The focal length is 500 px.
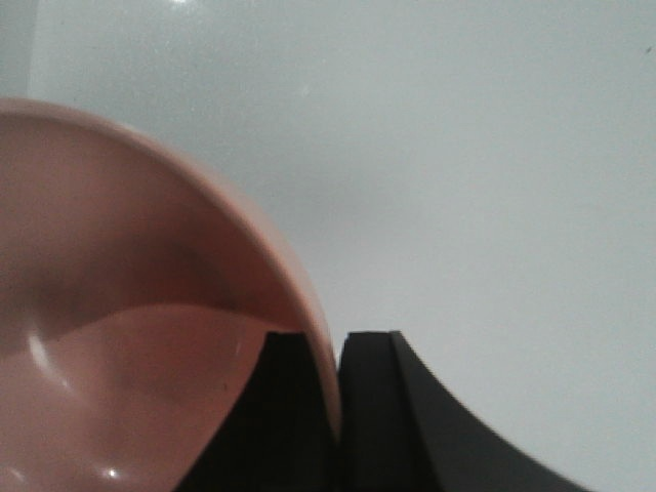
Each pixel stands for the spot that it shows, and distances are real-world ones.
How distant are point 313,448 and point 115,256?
0.10m

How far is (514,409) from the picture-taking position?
10.81 inches

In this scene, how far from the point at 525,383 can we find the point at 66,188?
244mm

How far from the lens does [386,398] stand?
0.09 meters

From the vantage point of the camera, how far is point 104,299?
0.16 m

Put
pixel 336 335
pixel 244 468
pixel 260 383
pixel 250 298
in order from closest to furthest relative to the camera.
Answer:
pixel 244 468
pixel 260 383
pixel 250 298
pixel 336 335

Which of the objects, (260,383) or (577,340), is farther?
(577,340)

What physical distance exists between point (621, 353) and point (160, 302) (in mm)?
248

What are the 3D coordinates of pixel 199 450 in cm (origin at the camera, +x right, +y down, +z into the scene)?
(-3.8, 6.5, 15.4)

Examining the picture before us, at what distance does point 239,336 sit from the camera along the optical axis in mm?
161

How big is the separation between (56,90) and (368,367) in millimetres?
255

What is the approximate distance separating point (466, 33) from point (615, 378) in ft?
0.68

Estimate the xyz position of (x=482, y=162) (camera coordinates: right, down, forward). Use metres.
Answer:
(0.087, -0.040, 0.280)

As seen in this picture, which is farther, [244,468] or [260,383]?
[260,383]

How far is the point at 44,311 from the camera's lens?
15.6 centimetres

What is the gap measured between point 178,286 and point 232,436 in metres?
0.09

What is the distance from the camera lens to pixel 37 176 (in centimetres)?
13.4

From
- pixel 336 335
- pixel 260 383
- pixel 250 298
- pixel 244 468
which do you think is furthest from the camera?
pixel 336 335

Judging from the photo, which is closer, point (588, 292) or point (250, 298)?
point (250, 298)

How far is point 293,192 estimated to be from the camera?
27.6 cm

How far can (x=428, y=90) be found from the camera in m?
0.28

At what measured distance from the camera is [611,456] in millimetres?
275

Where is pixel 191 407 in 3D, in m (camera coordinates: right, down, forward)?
(-0.042, 0.054, 0.158)
